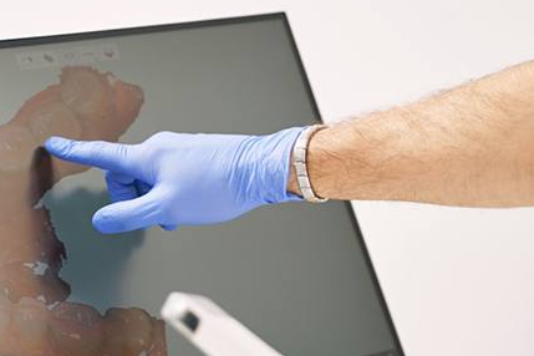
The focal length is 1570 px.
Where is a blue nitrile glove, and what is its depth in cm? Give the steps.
Pixel: (184, 176)
Edges: (55, 156), (286, 171)
Size in the image = √((286 − 55)² + (171 − 156)²) = 231 px
Physical size ≈ 18.4 cm
Distance = focal length × physical size ÷ size in the image = 1570 × 18.4 ÷ 231 = 125.1 cm
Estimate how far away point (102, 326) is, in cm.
117.1
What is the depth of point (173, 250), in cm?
121.2
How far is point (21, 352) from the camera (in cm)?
113.7
